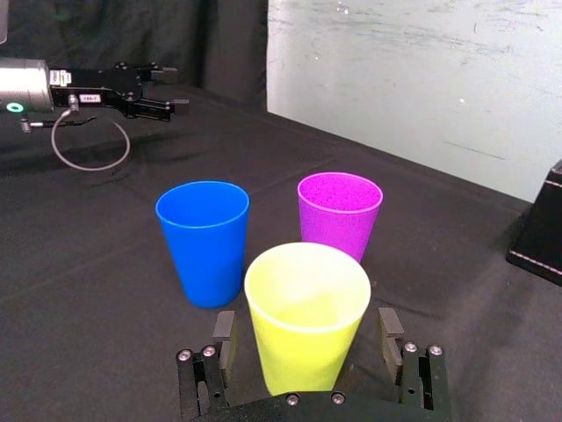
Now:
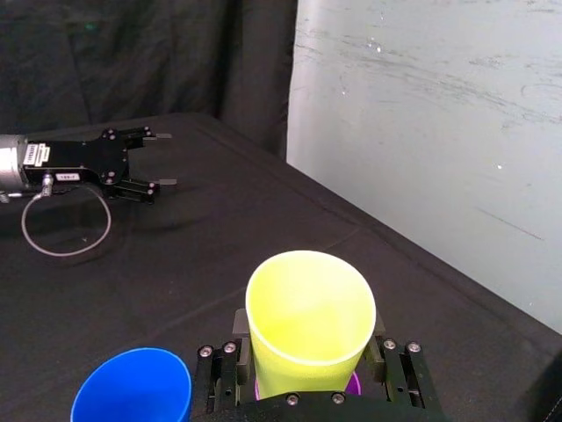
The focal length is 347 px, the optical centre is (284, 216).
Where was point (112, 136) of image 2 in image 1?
[124, 67]
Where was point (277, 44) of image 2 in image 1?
[251, 15]
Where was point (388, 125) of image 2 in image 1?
[360, 81]
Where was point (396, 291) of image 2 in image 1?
[389, 184]
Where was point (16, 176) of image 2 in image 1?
[45, 96]
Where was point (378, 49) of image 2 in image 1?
[346, 11]
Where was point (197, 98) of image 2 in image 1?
[179, 71]
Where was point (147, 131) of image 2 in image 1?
[154, 65]
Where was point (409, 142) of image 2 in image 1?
[381, 93]
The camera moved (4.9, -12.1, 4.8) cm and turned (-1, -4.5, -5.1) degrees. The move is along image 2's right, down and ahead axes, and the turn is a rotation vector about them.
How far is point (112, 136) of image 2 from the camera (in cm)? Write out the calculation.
In image 1: (124, 67)
Lens distortion: small
Corrected for the turn = (124, 67) rotated by (1, 4.5, 5.1) degrees = (168, 52)
Shift in y = 52 − 136 = -84 px
Pixels from centre = 52 − 216 = -164 px
Depth = (focal length × move down − pixels from centre × move ahead) ÷ shift = (347 × (-12.1) − (-164) × 4.8) ÷ (-84) = (-4198.7 − (-787.2)) ÷ (-84) = -3411.5 ÷ (-84) = 40.6 cm
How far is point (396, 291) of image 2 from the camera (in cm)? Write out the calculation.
In image 1: (389, 184)
Lens distortion: small
Corrected for the turn = (389, 184) rotated by (1, 4.5, 5.1) degrees = (423, 188)
Shift in y = 188 − 291 = -103 px
Pixels from centre = 188 − 216 = -28 px
Depth = (focal length × move down − pixels from centre × move ahead) ÷ shift = (347 × (-12.1) − (-28) × 4.8) ÷ (-103) = (-4198.7 − (-134.4)) ÷ (-103) = -4064.3 ÷ (-103) = 39.5 cm
